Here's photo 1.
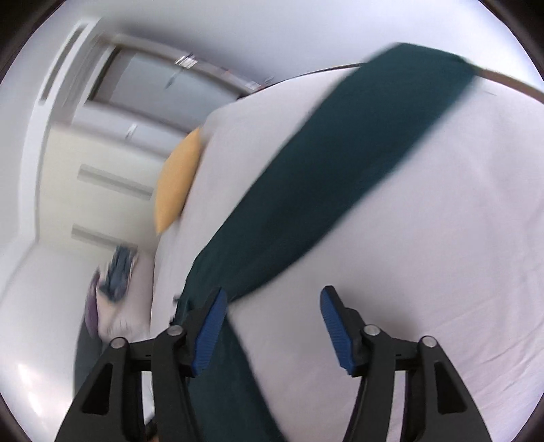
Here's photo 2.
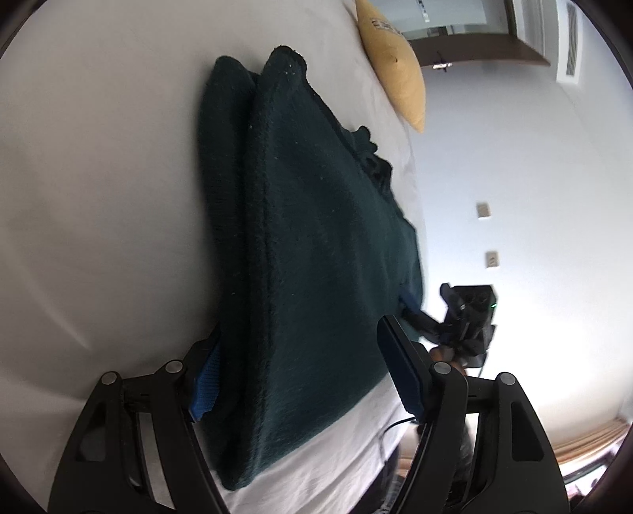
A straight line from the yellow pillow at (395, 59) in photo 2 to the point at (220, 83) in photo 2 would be 0.62m long.
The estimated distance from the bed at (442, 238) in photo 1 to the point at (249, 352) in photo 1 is 0.20m.
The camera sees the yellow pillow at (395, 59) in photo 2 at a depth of 0.46m.
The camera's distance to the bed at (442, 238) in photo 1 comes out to 0.09m.
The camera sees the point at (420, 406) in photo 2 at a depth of 0.06m.
